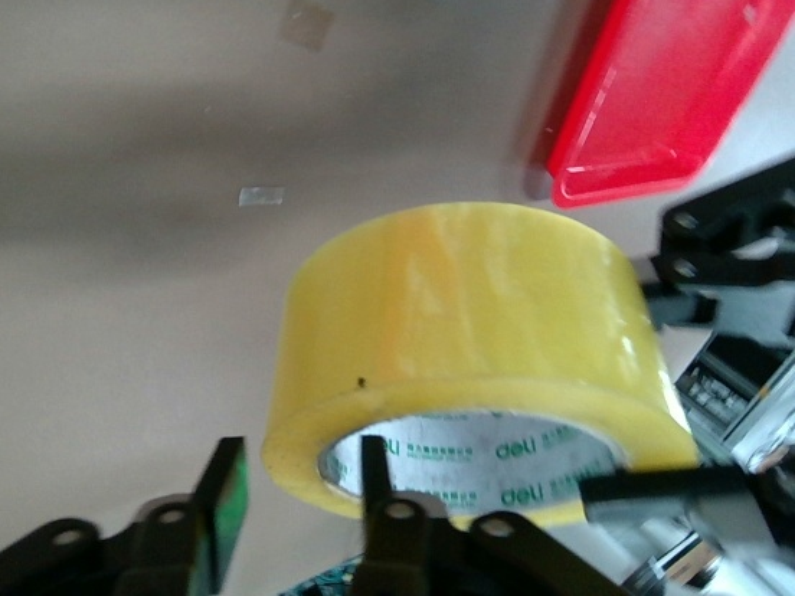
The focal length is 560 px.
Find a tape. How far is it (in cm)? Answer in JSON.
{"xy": [475, 336], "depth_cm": 16.7}
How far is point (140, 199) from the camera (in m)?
0.327
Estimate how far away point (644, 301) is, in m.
0.214
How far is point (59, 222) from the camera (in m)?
0.310
